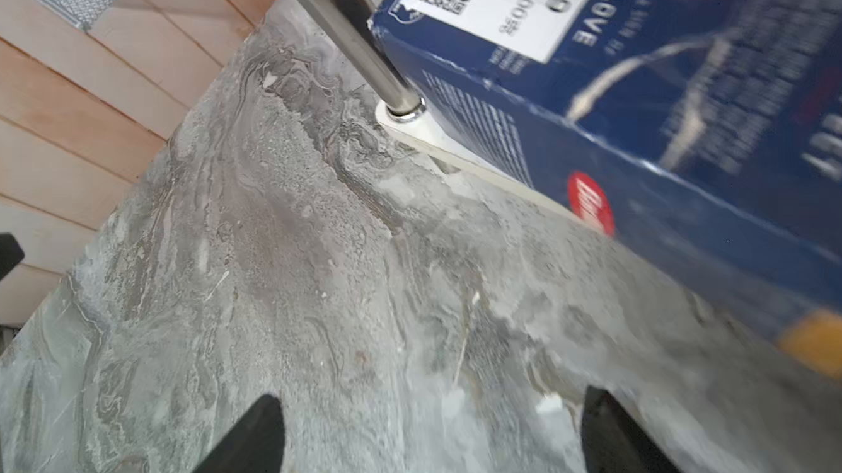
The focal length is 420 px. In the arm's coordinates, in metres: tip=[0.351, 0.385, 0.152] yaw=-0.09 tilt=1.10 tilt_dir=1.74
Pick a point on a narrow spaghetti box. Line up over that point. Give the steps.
Narrow spaghetti box: at (726, 16)
Spot straight below the gripper: (552, 439)
Offset right in the image ~ 0.084 m
Offset up in the image ~ 0.075 m
Image right, in the arm's axes = (cos(yaw), sin(yaw)) = (cos(-0.09), sin(-0.09)) = (0.996, -0.090)
Image up, in the arm's axes = (-sin(yaw), cos(yaw)) = (0.090, 0.996)
Move = offset right * image right + offset up * image up = 0.084 * (0.996, -0.090) + 0.075 * (0.090, 0.996) = (0.090, 0.067) m
New position = tip + move = (0.351, 0.385) + (0.090, 0.067) = (0.441, 0.452) m
Distance to move = sqrt(0.090**2 + 0.067**2) = 0.112 m
Already lined up (within 0.02 m)? 0.112 >= 0.02, so no
